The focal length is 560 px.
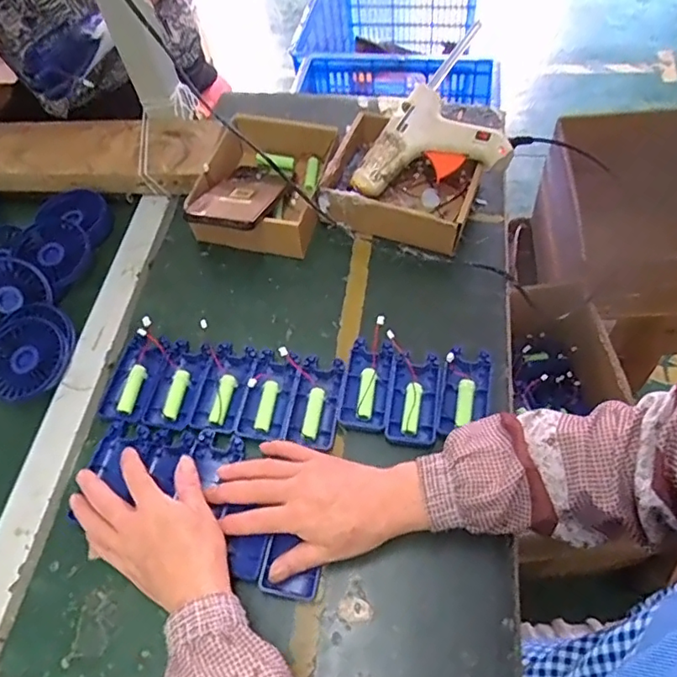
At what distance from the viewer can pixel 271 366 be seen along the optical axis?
1.823ft

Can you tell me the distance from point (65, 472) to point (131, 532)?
0.385 feet

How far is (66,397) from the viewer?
1.831ft

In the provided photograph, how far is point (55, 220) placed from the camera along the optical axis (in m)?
0.66

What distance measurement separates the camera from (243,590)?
446mm

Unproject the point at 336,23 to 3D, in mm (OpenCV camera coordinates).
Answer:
(-7, -979, 1754)

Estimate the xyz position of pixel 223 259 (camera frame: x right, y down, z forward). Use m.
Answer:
(-0.130, -0.090, 0.642)

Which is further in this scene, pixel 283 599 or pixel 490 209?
pixel 490 209

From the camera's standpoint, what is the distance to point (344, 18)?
1822 mm

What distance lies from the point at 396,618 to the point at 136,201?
549mm

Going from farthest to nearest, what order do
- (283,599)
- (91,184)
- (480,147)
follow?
(91,184) → (480,147) → (283,599)

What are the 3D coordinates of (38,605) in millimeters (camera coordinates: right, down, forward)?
(-245, 217, 461)

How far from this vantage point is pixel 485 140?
23.83 inches

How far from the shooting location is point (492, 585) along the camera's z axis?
45.5 cm

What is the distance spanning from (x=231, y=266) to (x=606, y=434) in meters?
0.42

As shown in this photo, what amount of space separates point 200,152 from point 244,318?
220 mm

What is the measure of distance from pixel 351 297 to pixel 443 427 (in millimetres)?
177

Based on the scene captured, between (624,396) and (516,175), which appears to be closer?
(624,396)

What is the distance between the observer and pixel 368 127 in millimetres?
692

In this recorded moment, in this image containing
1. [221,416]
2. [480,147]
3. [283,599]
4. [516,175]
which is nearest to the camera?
[283,599]

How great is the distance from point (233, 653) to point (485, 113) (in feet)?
2.27

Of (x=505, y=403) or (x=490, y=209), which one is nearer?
(x=505, y=403)

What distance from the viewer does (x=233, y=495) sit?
468 millimetres
